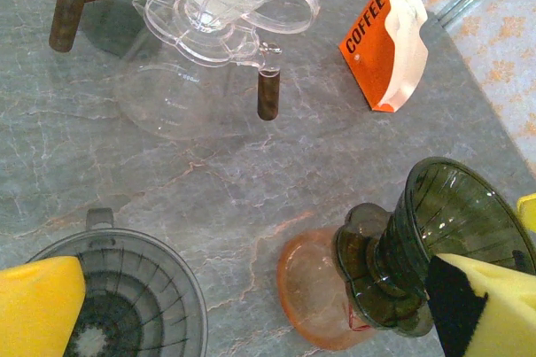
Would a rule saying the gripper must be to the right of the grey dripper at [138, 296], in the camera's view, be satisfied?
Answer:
yes
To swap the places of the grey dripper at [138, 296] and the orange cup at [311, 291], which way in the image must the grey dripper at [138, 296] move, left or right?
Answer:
right
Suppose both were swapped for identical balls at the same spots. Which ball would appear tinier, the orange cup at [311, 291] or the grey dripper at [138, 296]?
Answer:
the orange cup
